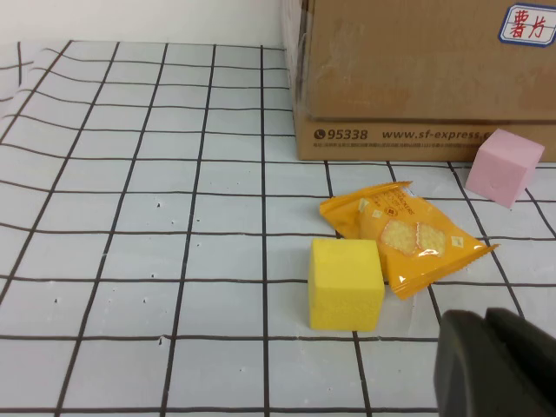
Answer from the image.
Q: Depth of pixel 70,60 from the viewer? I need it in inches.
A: 20.9
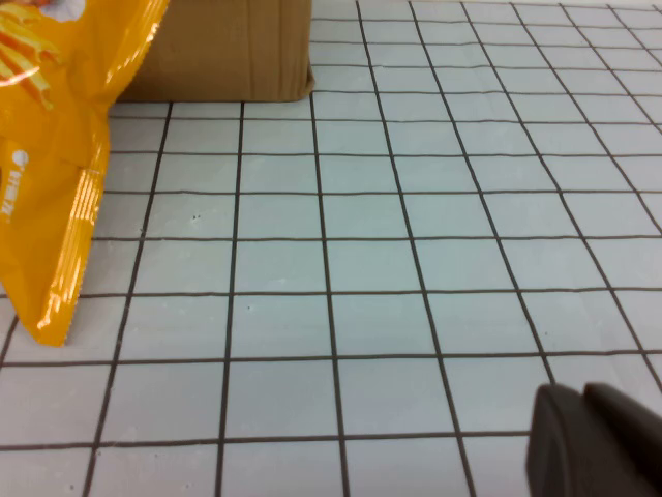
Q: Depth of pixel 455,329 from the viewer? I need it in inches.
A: 12.0
